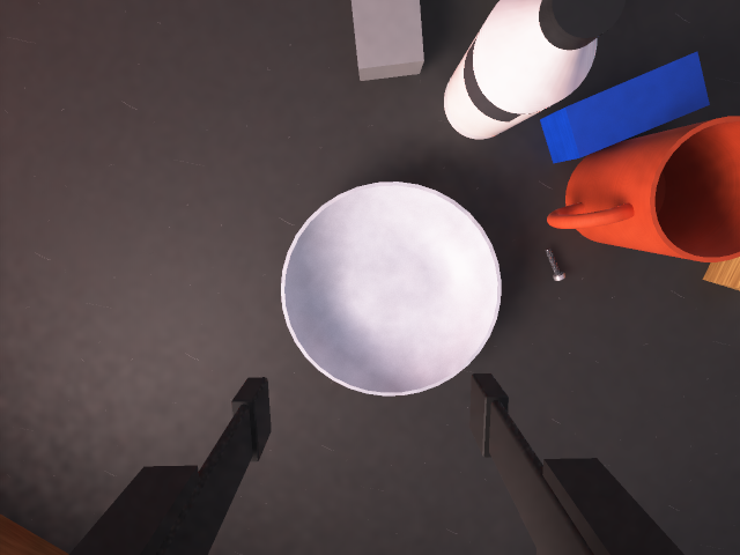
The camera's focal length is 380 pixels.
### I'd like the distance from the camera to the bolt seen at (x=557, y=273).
Approximately 13.2 inches.

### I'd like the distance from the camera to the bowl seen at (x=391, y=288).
Approximately 13.5 inches.

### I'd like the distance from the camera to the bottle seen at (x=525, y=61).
Approximately 7.4 inches.

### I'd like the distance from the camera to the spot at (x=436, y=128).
Approximately 12.6 inches.

